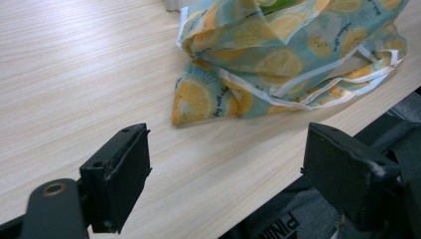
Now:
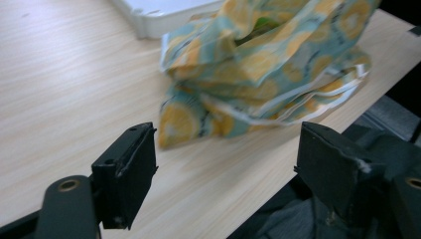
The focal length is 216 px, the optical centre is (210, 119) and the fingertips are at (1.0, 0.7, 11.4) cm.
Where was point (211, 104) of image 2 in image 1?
[230, 80]
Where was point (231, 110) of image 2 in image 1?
[251, 88]
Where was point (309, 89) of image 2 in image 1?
[335, 72]
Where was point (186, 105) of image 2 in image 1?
[202, 81]
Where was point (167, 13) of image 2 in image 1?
out of view
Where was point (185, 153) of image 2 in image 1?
[199, 134]
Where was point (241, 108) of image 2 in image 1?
[262, 87]
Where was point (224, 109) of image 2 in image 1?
[244, 86]
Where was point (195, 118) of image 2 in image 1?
[211, 95]
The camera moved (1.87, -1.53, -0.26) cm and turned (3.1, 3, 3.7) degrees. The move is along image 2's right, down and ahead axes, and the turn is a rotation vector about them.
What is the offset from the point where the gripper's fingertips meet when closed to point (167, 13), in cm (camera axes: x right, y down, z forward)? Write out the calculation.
Match in image 1: out of view, so can't triangulate
Depth ≈ 28.0 cm
Right of the camera = (x - centre x) * depth / focal length = (167 - 210) * 28.0 / 216 = -5.6 cm
Down from the camera = (y - centre y) * depth / focal length = (13 - 119) * 28.0 / 216 = -13.7 cm
Offset = (right, down, depth) - fingertips = (-5.6, -13.7, 28.0) - (1.0, 0.7, 11.4) = (-6.6, -14.4, 16.6) cm
Between the fingers? no
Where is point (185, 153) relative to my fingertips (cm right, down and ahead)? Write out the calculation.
Match in image 1: (199, 134)
Lens distortion: small
Corrected for the turn = (199, 134) rotated by (-3.1, -3, -3.7) degrees = (189, 147)
Parallax in y = 147 - 153 = -6 px, too small to triangulate
Depth ≈ 20.8 cm
Right of the camera = (x - centre x) * depth / focal length = (185 - 210) * 20.8 / 216 = -2.4 cm
Down from the camera = (y - centre y) * depth / focal length = (153 - 119) * 20.8 / 216 = 3.3 cm
Offset = (right, down, depth) - fingertips = (-2.4, 3.3, 20.8) - (1.0, 0.7, 11.4) = (-3.4, 2.6, 9.4) cm
Between the fingers? no
